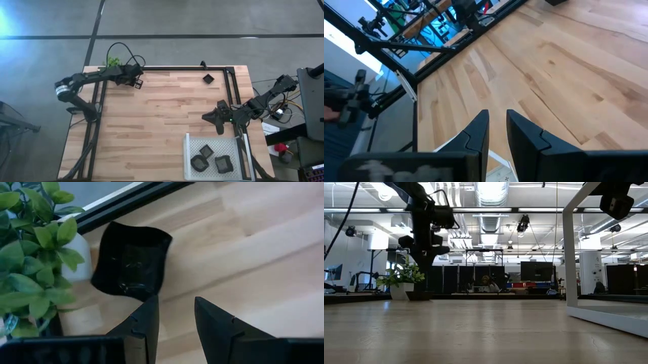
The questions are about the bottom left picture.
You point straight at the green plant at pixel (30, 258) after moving 119 mm to the left and 23 mm up.
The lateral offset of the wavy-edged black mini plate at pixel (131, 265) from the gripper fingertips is 52 mm to the left.
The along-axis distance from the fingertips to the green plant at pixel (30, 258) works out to 32 mm.
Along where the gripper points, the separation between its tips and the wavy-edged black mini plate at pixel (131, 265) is 106 mm.
